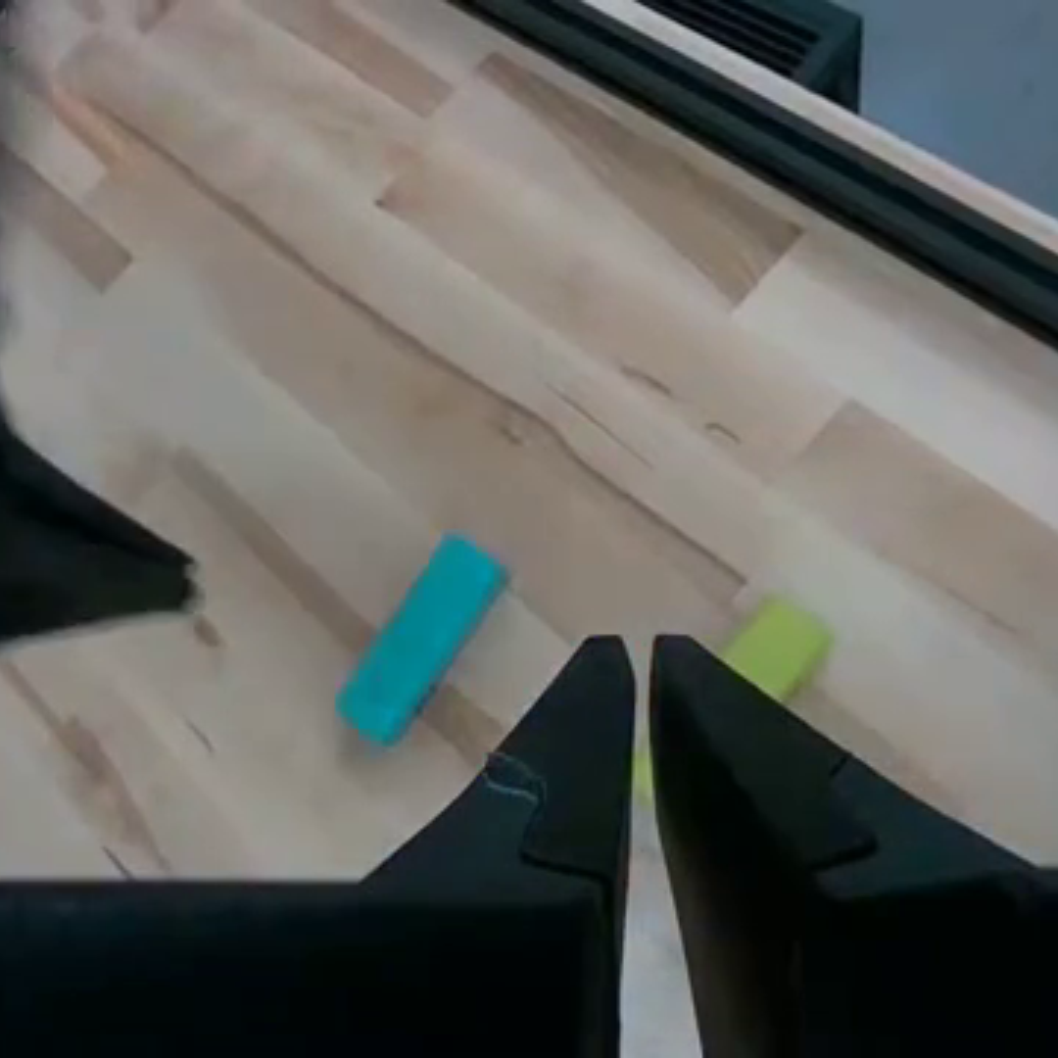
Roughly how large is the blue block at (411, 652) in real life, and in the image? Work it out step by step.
Actual span ~ 7.6 cm
Endpoints: (359, 729), (482, 550)
Span in the image = sqrt((482 - 359)**2 + (729 - 550)**2) = 217 px
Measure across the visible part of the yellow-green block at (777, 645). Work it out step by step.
Actual span ~ 2.6 cm
Endpoints: (750, 623), (813, 675)
Span in the image = sqrt((813 - 750)**2 + (675 - 623)**2) = 82 px
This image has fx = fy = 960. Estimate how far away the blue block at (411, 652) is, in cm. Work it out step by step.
Depth = focal length * actual span / span in the image = 960 * 7.6 / 217 = 33.6 cm
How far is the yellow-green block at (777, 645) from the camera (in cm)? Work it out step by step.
Depth = focal length * actual span / span in the image = 960 * 2.6 / 82 = 30.4 cm
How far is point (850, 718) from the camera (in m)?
0.307
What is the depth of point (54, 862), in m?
0.365
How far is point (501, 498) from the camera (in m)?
0.361
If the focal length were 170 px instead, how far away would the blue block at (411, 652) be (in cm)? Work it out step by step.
Depth = focal length * actual span / span in the image = 170 * 7.6 / 217 = 6.0 cm
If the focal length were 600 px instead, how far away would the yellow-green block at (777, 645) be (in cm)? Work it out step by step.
Depth = focal length * actual span / span in the image = 600 * 2.6 / 82 = 19.0 cm
